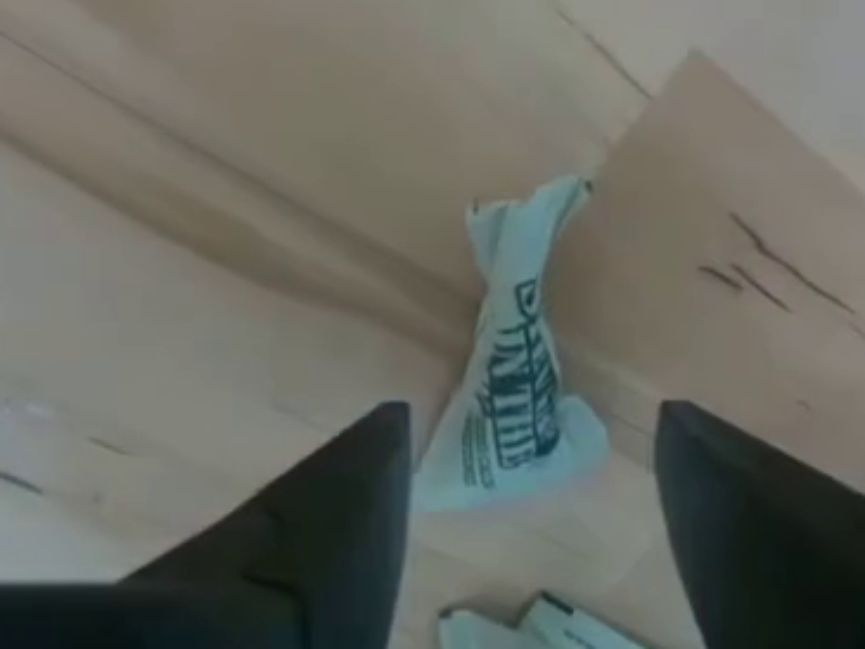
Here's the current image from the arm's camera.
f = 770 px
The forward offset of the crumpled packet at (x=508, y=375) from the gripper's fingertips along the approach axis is 11 mm.
